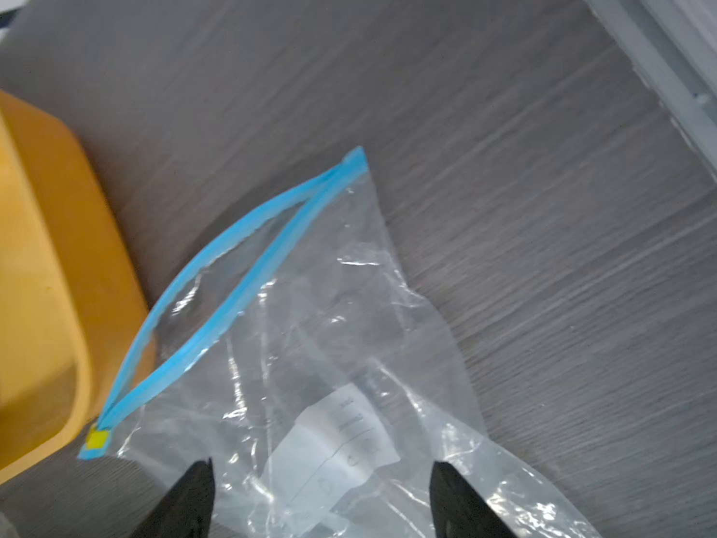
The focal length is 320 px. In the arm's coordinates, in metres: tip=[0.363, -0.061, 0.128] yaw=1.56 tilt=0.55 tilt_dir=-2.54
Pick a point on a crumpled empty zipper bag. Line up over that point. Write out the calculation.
Crumpled empty zipper bag: pixel (336, 351)
Spot straight below the gripper: (390, 382)
Gap right in the image ~ -0.034 m
Gap up in the image ~ 0.014 m
Image right, in the arm's axes = (cos(yaw), sin(yaw)) = (cos(1.56), sin(1.56)) = (0.011, 1.000)
Image up, in the arm's axes = (-sin(yaw), cos(yaw)) = (-1.000, 0.011)
Move = gap right * image right + gap up * image up = -0.034 * (0.011, 1.000) + 0.014 * (-1.000, 0.011) = (-0.014, -0.034) m
New position = tip + move = (0.363, -0.061) + (-0.014, -0.034) = (0.349, -0.095) m
Distance to move = sqrt((-0.014)**2 + (-0.034)**2) = 0.037 m
Lined up before the move (within 0.02 m)? 0.037 >= 0.02, so no
